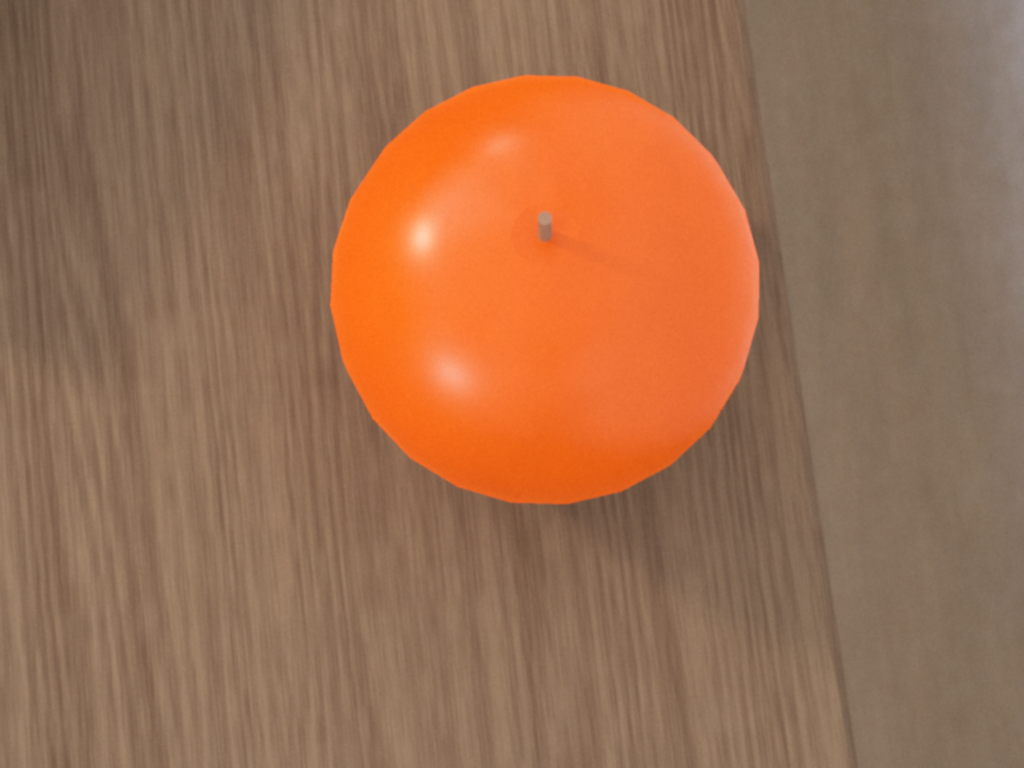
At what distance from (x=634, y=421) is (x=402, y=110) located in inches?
4.41

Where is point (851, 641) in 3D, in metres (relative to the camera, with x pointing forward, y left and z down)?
(0.948, -0.146, 0.111)

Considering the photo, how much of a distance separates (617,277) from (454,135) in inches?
1.64

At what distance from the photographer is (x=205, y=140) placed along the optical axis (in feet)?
1.567

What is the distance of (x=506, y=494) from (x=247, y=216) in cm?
9.7

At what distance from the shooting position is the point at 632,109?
41.1 cm

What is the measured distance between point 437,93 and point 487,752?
14.2 centimetres

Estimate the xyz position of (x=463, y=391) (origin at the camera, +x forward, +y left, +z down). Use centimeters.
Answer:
(39.7, 0.9, 0.1)

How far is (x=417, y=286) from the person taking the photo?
1.301ft

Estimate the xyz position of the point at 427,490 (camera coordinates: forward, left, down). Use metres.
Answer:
(0.460, 0.018, 0.022)

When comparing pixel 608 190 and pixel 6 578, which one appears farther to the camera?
pixel 6 578

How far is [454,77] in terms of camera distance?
0.480 metres

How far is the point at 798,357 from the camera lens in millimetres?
1007

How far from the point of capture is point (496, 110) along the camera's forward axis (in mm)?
406

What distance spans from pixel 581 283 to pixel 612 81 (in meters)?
0.101

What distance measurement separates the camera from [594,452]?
0.404 metres

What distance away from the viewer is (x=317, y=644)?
0.453 meters

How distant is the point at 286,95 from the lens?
1.573 feet

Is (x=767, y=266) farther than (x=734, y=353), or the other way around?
(x=767, y=266)

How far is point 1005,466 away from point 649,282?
0.259 metres
